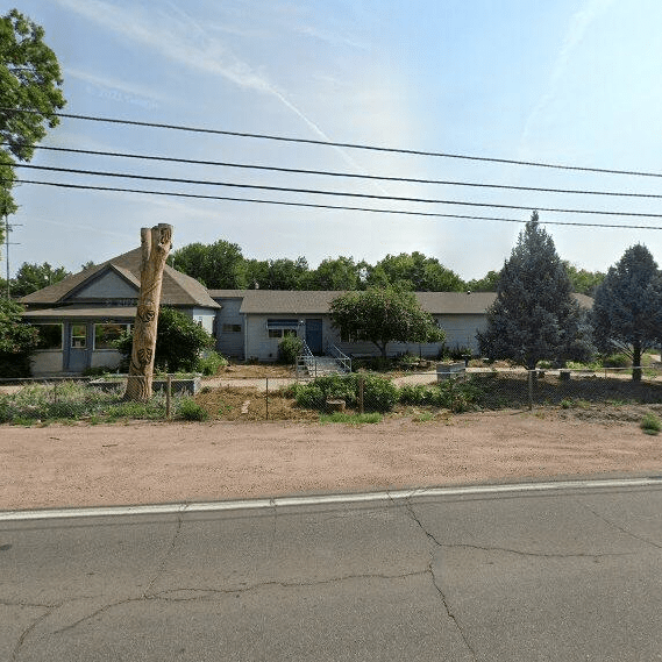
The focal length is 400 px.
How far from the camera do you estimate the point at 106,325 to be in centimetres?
2070

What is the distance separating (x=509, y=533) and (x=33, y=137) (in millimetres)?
20834

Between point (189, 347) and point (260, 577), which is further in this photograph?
point (189, 347)

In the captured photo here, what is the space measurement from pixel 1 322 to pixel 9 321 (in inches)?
14.3

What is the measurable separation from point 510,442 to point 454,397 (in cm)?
411

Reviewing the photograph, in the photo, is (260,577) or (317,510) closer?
(260,577)

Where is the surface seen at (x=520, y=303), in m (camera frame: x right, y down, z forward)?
(7.75, -1.15, 16.44)

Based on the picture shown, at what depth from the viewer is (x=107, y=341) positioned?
2079 cm

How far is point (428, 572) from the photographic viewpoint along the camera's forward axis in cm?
411

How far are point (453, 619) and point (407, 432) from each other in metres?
6.61

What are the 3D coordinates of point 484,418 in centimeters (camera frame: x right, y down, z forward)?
(433, 245, 1147)

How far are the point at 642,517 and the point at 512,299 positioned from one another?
40.4ft

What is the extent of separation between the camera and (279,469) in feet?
24.2

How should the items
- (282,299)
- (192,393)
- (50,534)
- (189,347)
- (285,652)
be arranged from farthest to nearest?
(282,299) > (189,347) > (192,393) > (50,534) > (285,652)

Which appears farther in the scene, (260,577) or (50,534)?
(50,534)

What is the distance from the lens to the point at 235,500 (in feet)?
19.7

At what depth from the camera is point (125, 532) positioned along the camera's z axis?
4.99m

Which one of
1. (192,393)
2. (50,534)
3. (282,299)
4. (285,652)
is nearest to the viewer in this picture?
(285,652)

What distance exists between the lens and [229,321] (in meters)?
29.4

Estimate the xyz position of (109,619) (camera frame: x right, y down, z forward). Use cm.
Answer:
(-182, 237, 344)

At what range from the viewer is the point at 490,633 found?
328cm

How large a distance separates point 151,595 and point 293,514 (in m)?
2.09

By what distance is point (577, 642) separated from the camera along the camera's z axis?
316 centimetres
